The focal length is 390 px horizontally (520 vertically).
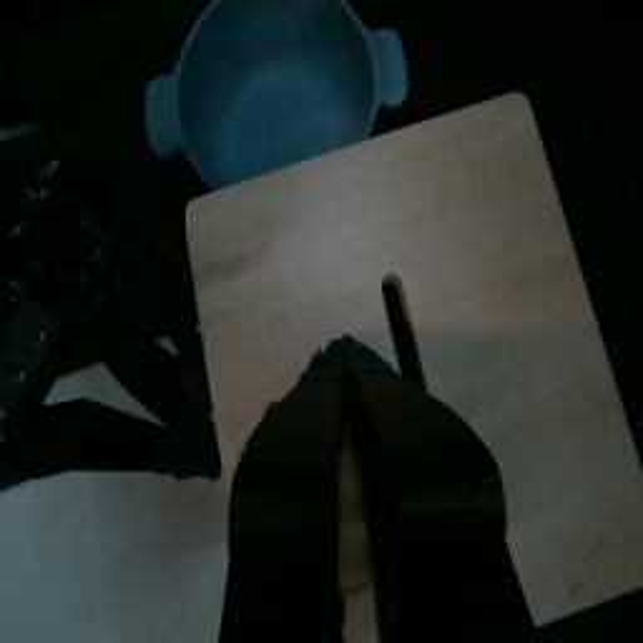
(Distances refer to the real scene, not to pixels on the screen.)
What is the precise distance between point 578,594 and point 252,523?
0.121 meters

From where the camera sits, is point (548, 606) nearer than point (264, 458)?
No

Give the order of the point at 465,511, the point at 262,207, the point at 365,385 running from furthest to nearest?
the point at 262,207 → the point at 365,385 → the point at 465,511

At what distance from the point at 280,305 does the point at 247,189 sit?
0.115 ft

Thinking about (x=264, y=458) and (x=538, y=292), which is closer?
(x=264, y=458)

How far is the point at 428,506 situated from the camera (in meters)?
0.071

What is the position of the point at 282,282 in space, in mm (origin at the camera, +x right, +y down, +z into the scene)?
(-14, -10, 140)

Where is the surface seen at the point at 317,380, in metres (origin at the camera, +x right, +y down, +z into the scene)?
(-0.001, 0.012, 0.107)

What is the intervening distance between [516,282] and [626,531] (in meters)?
0.072

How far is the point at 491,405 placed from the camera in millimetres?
136

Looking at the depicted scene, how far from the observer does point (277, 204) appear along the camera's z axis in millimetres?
144

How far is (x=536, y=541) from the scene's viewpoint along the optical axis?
0.430 feet

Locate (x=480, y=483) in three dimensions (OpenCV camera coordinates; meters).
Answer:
(0.030, 0.022, 0.072)

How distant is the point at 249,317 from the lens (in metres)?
0.138

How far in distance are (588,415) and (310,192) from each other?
115 mm

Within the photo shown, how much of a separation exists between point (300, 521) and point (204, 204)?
3.99 inches

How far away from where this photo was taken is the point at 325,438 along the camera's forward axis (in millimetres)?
84

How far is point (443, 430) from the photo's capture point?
84 mm

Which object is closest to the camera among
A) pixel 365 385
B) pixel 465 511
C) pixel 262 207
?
pixel 465 511

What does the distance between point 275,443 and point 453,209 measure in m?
0.098

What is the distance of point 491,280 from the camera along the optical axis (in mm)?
141

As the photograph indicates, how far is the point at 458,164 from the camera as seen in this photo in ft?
0.480

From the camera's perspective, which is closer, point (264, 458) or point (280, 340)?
point (264, 458)
